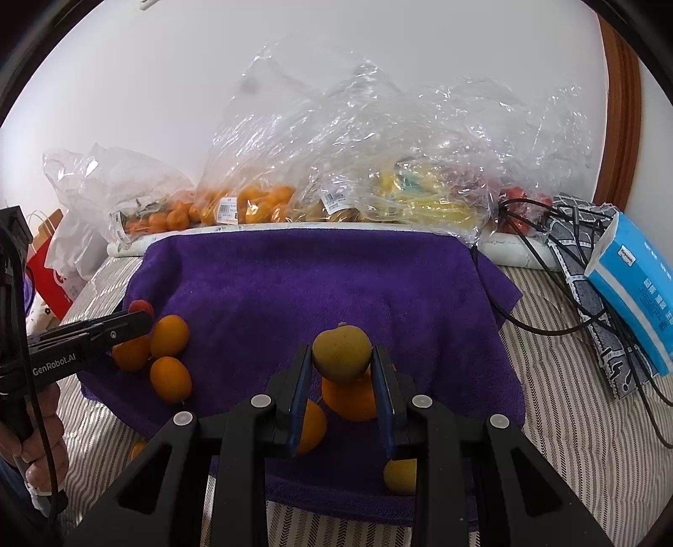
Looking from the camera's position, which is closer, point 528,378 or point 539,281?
point 528,378

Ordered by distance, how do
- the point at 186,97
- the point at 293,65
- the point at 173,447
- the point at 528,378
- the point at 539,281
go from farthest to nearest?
the point at 186,97 → the point at 293,65 → the point at 539,281 → the point at 528,378 → the point at 173,447

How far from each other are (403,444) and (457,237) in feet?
0.612

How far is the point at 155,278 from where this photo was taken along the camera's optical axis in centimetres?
23.2

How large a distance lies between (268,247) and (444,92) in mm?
238

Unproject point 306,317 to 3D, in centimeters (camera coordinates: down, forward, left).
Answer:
(2.4, 20.4, 2.8)

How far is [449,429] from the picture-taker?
0.061 m

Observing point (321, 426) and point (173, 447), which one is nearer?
point (173, 447)

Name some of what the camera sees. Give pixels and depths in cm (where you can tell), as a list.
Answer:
- yellow-green fruit [342, 351]: 10.8 cm
- orange [351, 400]: 12.4 cm
- blue tissue pack [635, 286]
- yellow fruit [400, 476]: 9.8 cm
- red fruit [141, 306]: 16.1 cm

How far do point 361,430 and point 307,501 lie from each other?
5.8 cm

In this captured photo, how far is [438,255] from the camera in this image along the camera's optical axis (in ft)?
0.678

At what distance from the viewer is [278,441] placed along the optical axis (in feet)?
0.210

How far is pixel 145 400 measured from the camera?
15.1 cm

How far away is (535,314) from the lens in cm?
18.2

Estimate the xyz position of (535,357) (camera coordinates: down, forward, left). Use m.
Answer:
(0.055, 0.155, -0.151)

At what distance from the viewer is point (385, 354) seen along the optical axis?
0.350ft

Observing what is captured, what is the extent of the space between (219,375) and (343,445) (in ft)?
0.342

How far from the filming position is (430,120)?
223 millimetres
